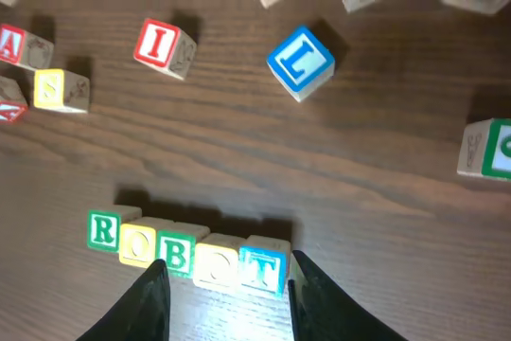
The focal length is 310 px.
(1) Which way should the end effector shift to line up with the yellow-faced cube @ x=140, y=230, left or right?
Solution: Left
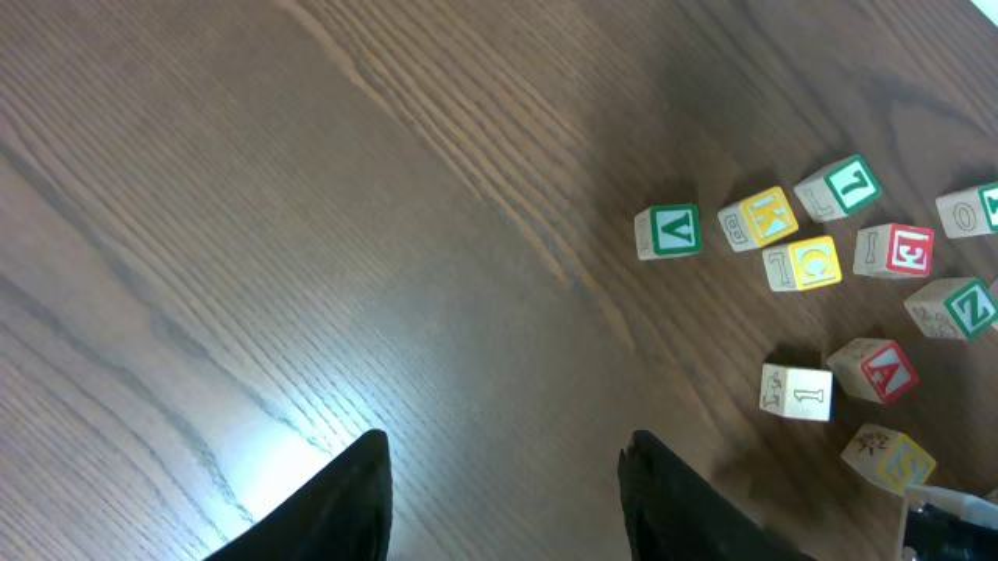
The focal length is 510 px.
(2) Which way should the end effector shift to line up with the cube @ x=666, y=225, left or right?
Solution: Right
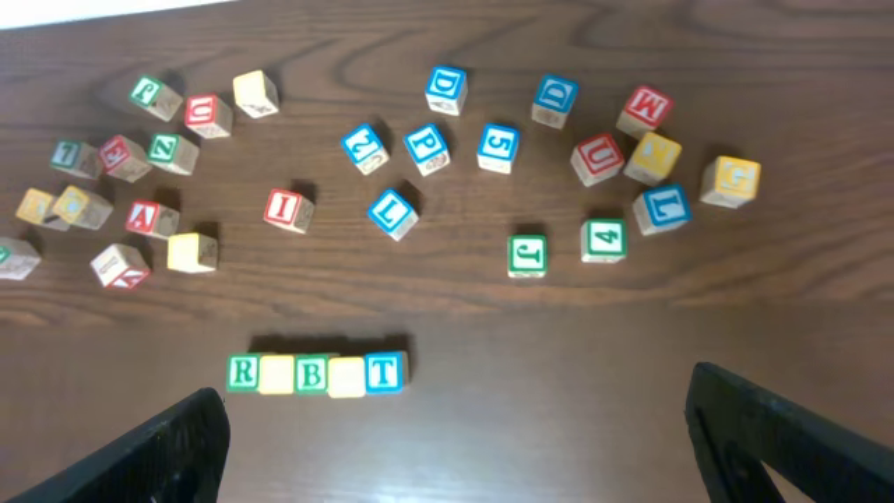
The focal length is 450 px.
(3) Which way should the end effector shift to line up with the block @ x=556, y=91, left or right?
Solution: Right
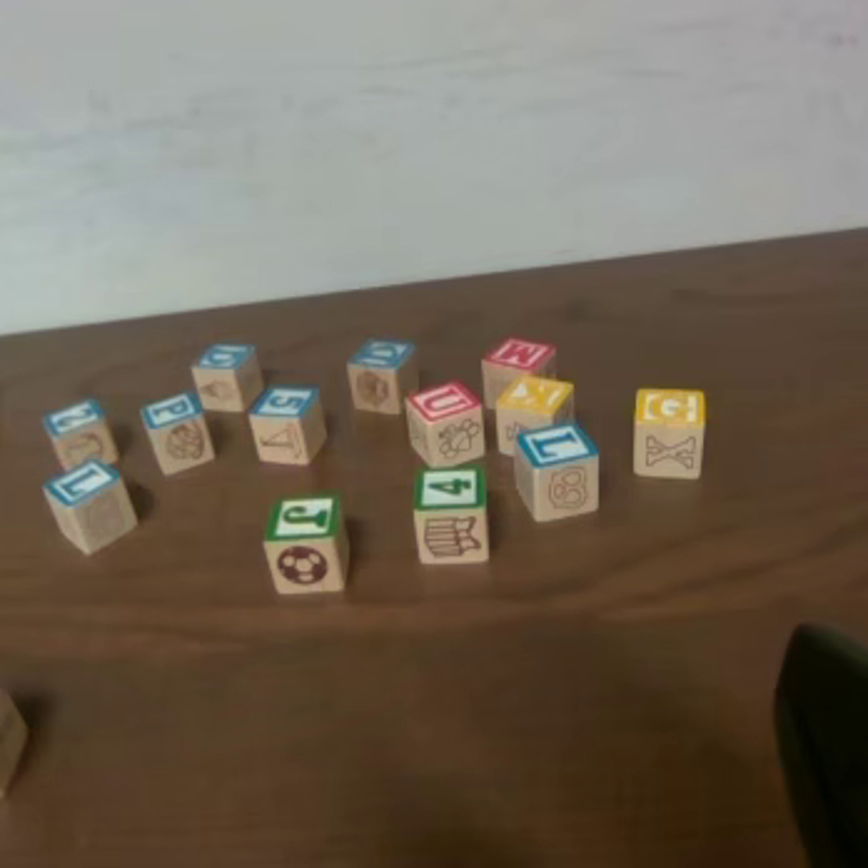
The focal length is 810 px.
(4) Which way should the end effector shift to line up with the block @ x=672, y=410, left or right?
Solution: Right
